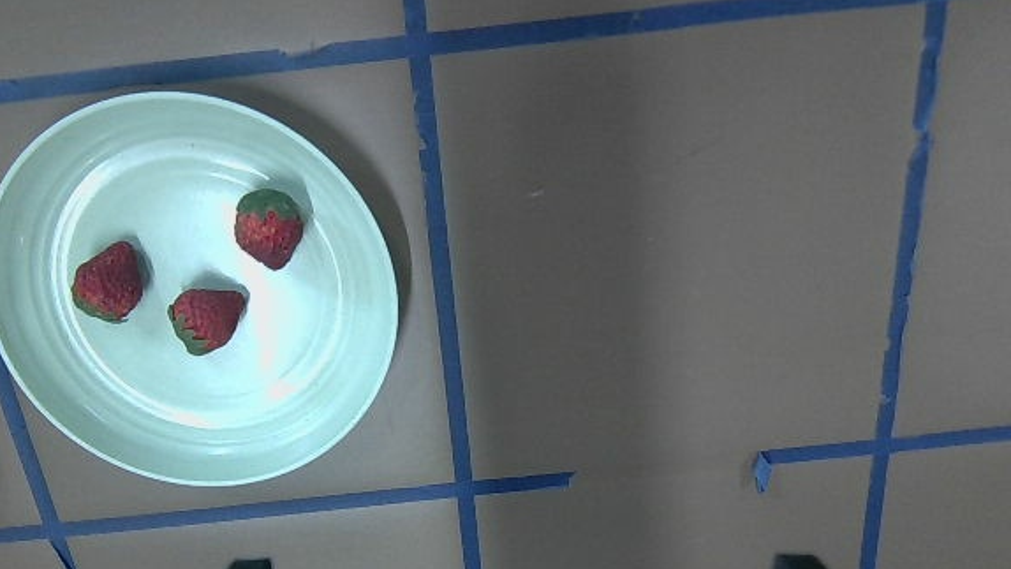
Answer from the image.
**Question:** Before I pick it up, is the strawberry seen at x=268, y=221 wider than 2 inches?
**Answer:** Nope.

